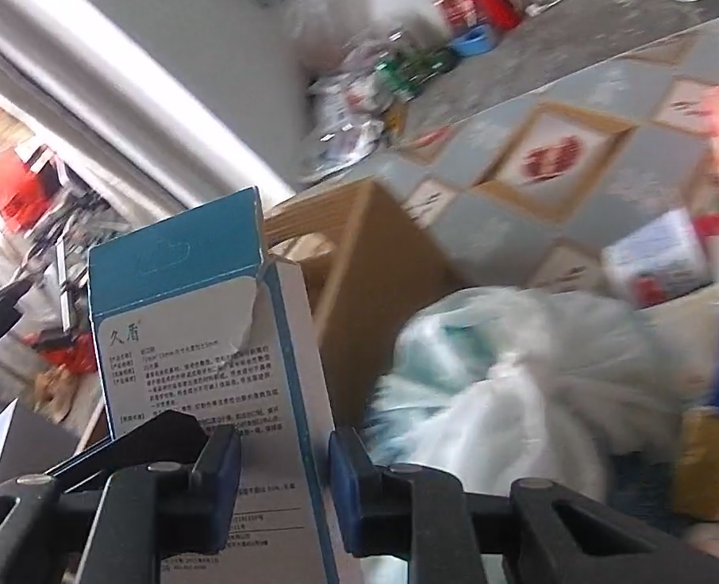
Locate any box and estimate the distance from the camera (cm). (Use 'N/A' if it's out of view.) Answer: (209, 390), 14 centimeters
